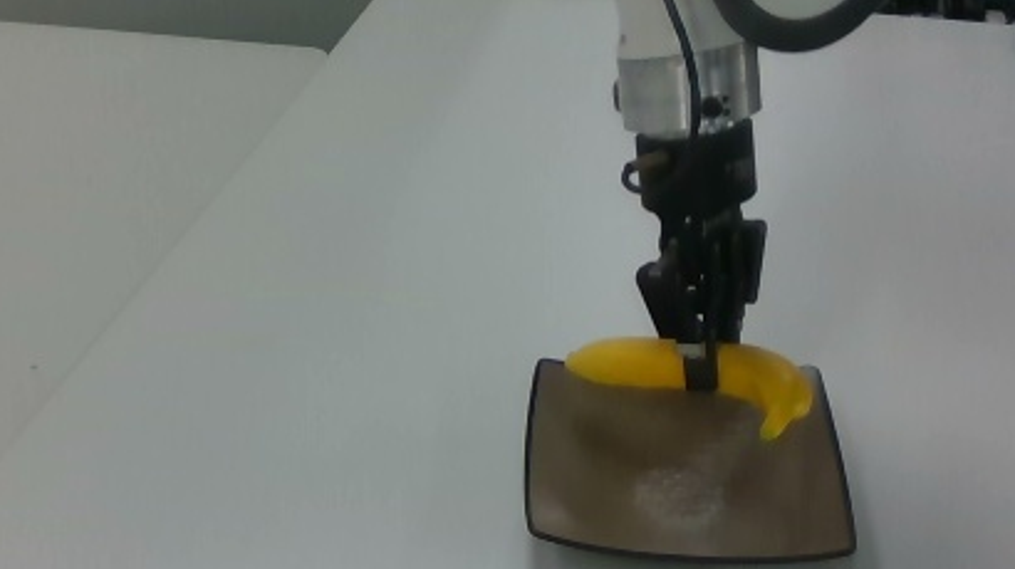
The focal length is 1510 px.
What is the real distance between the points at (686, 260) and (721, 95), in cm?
10.9
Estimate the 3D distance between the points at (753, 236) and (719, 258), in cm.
6.8
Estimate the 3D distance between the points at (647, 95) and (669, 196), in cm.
6.8
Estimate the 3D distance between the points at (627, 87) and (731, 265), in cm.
14.5
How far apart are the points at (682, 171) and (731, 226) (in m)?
0.075
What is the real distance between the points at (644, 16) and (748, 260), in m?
0.202
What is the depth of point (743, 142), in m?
0.969
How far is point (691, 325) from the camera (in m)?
0.992
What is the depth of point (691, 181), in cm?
96.9
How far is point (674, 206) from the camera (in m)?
0.980
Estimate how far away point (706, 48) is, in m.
0.946
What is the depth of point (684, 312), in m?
0.983
